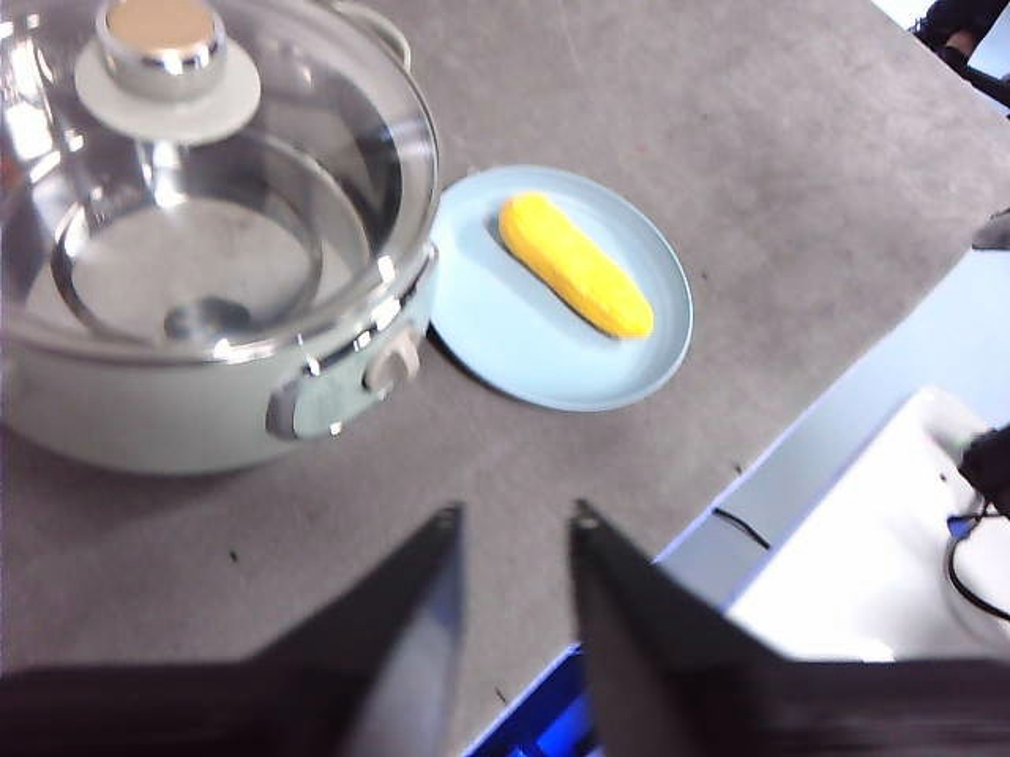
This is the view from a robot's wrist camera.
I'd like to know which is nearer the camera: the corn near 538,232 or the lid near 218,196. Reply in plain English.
Between the corn near 538,232 and the lid near 218,196, the one that comes first in depth is the lid.
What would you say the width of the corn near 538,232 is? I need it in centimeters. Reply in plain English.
The true width of the corn near 538,232 is 4.3 centimeters.
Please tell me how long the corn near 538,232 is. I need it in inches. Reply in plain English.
The physical length of the corn near 538,232 comes to roughly 5.3 inches.
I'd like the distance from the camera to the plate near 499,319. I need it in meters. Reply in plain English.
The depth of the plate near 499,319 is 0.481 meters.
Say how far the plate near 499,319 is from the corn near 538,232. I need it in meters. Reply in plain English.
Taking depth into account, the plate near 499,319 and the corn near 538,232 are 0.069 meters apart.
